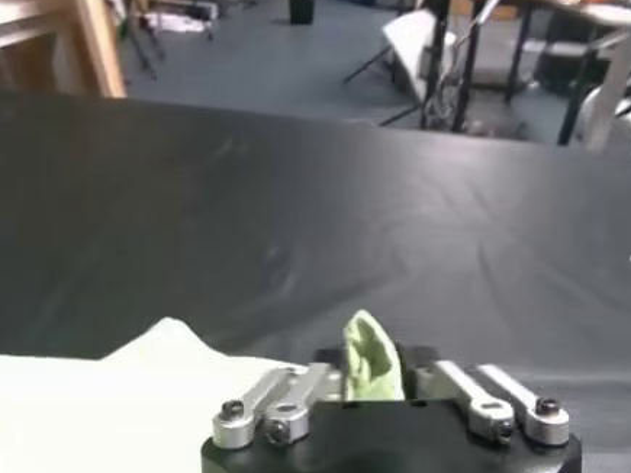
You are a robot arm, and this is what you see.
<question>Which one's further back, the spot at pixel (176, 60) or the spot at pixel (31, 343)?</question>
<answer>the spot at pixel (176, 60)</answer>
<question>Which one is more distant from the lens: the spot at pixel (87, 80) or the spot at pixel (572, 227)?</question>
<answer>the spot at pixel (87, 80)</answer>
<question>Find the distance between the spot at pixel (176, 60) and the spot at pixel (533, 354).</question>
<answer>3.776 metres</answer>
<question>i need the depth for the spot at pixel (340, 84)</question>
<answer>3.219 metres</answer>
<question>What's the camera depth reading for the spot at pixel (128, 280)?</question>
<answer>0.281 metres</answer>
